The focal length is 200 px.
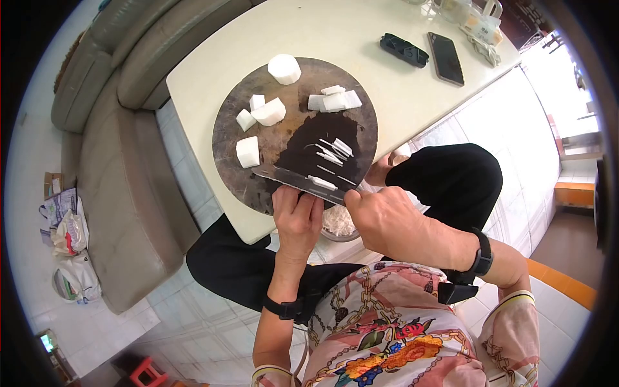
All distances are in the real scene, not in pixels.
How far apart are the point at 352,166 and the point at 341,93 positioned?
0.130 meters

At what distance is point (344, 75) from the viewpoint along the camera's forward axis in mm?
303

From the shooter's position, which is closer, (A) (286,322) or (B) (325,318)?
(A) (286,322)

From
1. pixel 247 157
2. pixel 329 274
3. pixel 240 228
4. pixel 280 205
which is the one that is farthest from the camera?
pixel 329 274

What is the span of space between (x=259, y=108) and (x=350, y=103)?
157 mm

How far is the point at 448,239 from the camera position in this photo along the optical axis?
179mm

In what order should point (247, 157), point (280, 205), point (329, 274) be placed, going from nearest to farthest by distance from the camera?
point (280, 205) → point (247, 157) → point (329, 274)

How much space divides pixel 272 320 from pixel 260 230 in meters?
0.178

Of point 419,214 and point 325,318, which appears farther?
point 325,318

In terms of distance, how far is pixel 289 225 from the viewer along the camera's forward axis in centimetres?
27.5

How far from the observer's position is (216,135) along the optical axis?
34.7 centimetres

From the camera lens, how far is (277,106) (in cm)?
29.9

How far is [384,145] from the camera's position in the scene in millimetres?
347

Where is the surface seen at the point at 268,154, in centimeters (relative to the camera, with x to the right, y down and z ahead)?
(-7.0, -8.7, 33.7)

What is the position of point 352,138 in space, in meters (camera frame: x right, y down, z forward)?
(0.074, -0.110, 0.312)

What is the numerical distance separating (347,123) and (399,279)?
0.295m

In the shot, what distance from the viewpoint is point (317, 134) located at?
322 mm

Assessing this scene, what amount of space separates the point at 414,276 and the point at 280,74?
1.468ft

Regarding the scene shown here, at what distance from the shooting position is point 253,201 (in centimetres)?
34.5

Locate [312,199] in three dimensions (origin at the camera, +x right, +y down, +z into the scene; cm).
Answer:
(0.7, -0.6, 29.4)

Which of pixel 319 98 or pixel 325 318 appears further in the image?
pixel 325 318

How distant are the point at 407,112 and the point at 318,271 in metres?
0.407

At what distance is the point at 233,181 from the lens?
348mm
